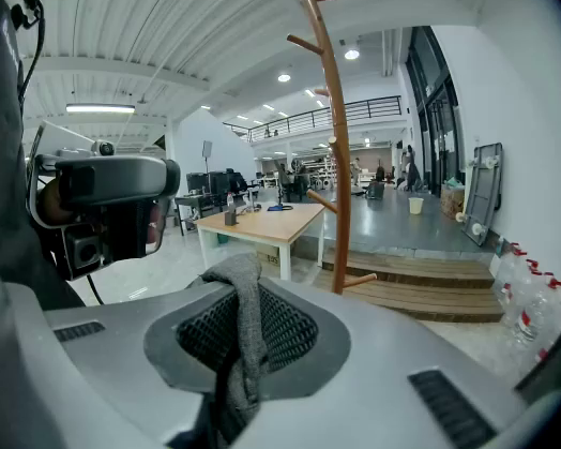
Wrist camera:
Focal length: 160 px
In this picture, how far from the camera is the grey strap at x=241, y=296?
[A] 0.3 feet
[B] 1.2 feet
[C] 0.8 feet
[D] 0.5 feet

[A]

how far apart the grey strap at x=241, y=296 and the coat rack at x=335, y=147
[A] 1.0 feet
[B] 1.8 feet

[A]

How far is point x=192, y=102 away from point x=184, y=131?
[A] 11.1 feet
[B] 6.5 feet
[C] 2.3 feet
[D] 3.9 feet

[D]

